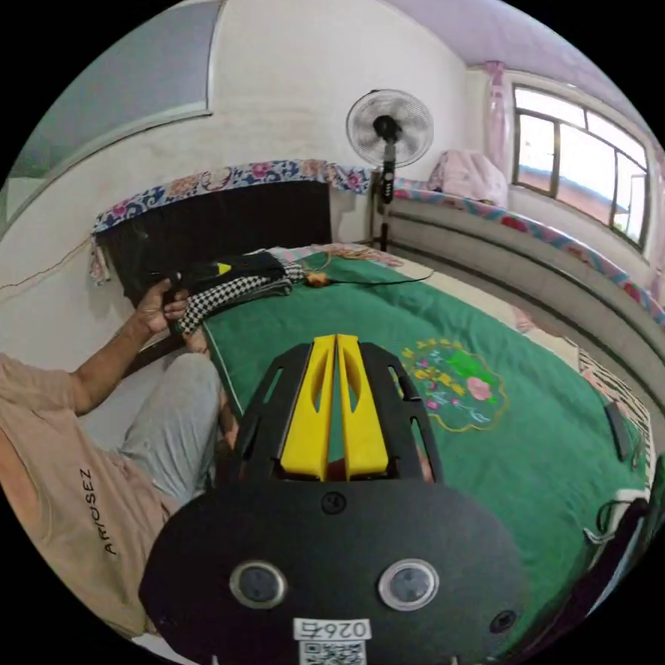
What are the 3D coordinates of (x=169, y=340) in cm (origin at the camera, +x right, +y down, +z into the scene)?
(-98.0, 3.7, 105.0)

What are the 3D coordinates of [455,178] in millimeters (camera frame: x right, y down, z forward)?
(1231, -1599, 1601)

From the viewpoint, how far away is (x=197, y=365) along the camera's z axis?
16.80 inches

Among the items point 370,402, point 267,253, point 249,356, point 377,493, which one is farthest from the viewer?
point 267,253

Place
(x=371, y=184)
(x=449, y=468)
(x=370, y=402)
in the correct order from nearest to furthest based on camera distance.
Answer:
(x=370, y=402), (x=449, y=468), (x=371, y=184)

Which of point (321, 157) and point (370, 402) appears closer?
point (370, 402)

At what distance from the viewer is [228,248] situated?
1.00m

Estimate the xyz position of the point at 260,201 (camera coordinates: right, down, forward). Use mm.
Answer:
(-389, -702, 979)

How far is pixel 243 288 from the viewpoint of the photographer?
0.67m

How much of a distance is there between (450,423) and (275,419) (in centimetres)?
40.3

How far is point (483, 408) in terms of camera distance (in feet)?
1.18

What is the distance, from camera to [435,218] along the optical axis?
3.928 ft

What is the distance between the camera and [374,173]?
4.386 ft

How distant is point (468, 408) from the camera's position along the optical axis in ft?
1.21

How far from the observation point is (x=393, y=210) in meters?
1.41

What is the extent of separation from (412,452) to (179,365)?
522mm

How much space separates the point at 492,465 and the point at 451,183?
242.2 cm

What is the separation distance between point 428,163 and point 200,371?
8.564ft

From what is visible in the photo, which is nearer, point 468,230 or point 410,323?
point 410,323

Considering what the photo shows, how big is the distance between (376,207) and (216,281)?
145.9 cm

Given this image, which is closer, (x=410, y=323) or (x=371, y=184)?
(x=410, y=323)

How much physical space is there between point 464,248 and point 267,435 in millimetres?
1500

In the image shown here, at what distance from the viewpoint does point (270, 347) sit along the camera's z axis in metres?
0.54
